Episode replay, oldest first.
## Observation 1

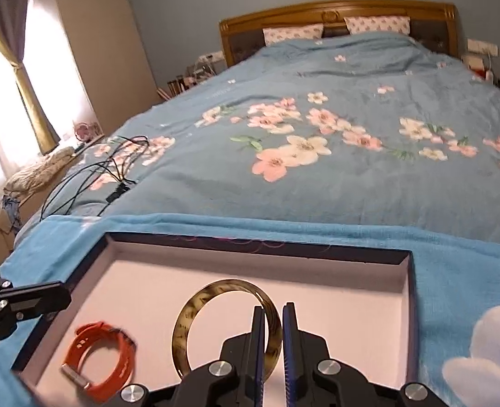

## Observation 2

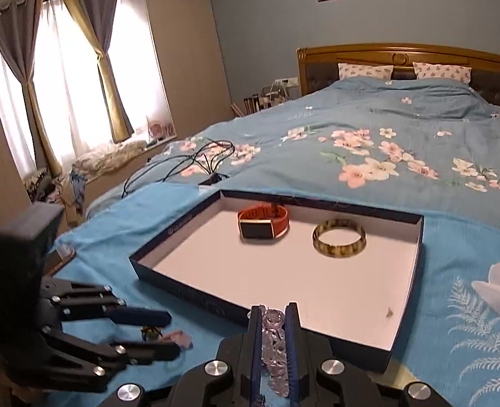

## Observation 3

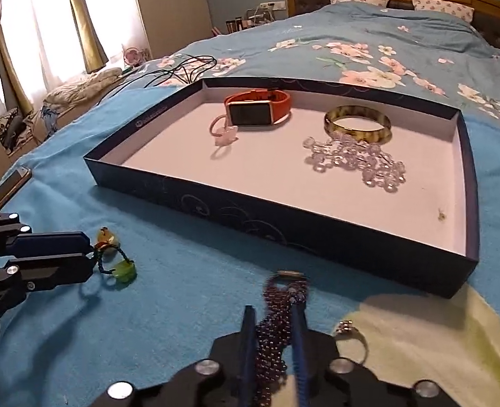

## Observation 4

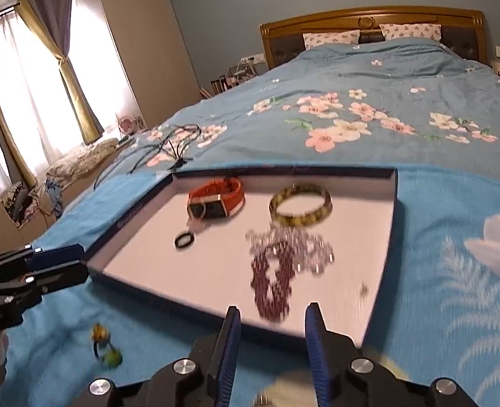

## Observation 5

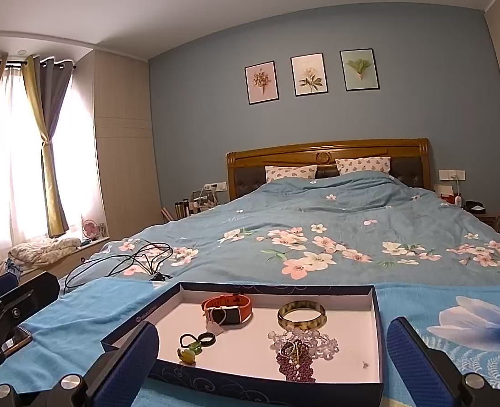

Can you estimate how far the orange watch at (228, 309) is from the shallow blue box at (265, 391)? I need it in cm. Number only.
14.9

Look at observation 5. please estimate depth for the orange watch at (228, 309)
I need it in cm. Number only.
33.6

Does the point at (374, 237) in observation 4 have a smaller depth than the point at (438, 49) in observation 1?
Yes

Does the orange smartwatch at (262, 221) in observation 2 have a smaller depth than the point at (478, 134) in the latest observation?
Yes

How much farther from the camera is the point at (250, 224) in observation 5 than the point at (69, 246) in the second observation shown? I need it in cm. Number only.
67.5

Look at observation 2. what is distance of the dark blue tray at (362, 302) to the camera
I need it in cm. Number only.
22.6

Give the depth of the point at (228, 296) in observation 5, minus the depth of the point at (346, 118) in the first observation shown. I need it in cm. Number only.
-27.4

